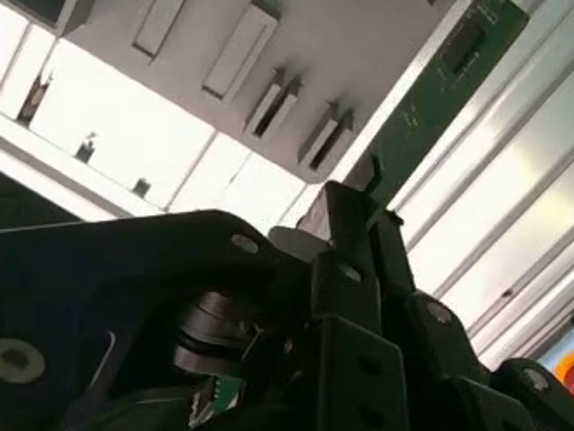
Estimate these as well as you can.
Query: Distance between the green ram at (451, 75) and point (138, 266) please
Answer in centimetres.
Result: approx. 9.5 cm
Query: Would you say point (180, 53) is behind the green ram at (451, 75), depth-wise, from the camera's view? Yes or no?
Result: yes
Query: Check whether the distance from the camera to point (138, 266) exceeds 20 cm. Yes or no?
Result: no
